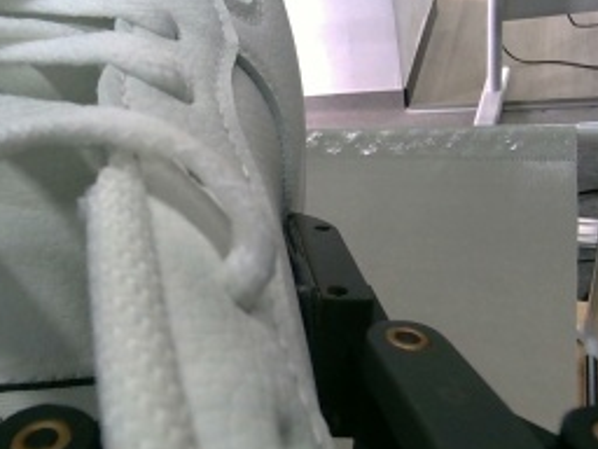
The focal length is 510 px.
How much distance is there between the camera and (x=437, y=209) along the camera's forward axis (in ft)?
0.96

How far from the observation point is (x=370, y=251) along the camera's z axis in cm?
28.2

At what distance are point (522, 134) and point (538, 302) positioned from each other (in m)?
0.12

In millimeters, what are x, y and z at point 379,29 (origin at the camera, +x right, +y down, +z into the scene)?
(254, -633, 1695)

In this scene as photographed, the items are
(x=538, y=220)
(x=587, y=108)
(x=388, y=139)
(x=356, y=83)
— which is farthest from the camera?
(x=356, y=83)

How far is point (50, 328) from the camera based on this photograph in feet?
0.28

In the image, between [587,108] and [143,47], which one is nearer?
[143,47]

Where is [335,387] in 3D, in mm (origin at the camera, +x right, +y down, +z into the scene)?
(6, 26, 83)

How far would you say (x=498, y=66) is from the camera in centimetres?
167.9

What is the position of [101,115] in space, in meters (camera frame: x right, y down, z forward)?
(-0.030, -0.016, 0.073)

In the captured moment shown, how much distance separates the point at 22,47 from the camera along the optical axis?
0.08m

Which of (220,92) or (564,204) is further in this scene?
(564,204)

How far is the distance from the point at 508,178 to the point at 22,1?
0.27 m

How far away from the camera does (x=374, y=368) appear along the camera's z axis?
2.86 inches

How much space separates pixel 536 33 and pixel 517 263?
6.651 feet

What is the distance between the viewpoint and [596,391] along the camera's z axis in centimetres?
39.5

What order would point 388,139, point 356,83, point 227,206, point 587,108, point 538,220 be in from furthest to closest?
point 356,83 > point 587,108 > point 388,139 > point 538,220 > point 227,206

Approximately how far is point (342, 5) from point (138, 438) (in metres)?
1.76

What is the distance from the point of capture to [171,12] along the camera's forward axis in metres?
0.10

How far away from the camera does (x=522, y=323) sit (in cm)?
23.1

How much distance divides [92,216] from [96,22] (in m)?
0.05

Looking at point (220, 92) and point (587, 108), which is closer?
point (220, 92)
